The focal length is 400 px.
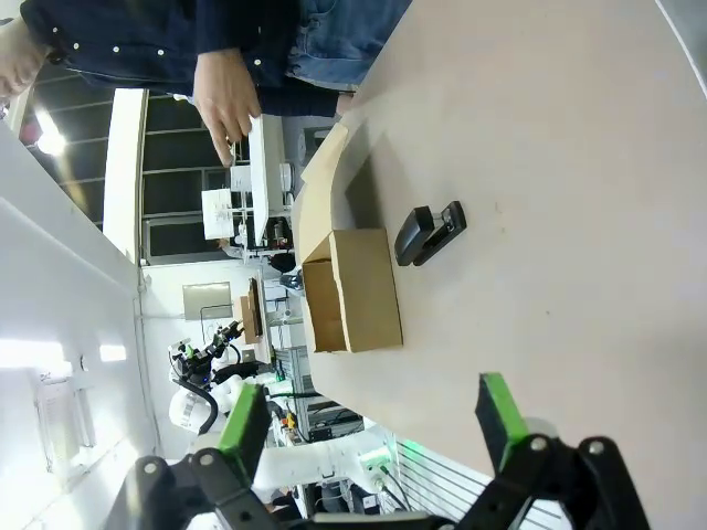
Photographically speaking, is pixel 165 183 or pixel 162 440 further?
pixel 165 183

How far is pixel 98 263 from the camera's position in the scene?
12.900 ft

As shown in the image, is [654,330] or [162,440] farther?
[162,440]

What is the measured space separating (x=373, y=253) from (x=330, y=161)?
0.631ft

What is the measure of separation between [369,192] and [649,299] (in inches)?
19.51

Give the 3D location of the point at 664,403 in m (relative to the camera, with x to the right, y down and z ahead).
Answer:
(0.208, 0.087, 0.199)

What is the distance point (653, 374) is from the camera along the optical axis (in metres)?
0.209

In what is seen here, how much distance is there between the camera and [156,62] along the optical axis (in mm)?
588

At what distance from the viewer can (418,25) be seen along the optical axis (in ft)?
1.440

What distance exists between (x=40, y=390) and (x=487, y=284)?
3.051 m

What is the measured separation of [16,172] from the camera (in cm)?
198.3

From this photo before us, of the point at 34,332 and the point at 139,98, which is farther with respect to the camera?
the point at 139,98

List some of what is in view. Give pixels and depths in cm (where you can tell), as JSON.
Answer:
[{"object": "stapler", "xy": [430, 232]}, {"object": "box", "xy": [365, 290], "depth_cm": 57.7}]

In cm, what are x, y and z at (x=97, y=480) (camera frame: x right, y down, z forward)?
(-231.1, 187.4, 274.2)

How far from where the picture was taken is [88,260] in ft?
11.711

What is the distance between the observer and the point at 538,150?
297 millimetres

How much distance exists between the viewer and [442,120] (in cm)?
42.5

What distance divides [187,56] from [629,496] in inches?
30.30
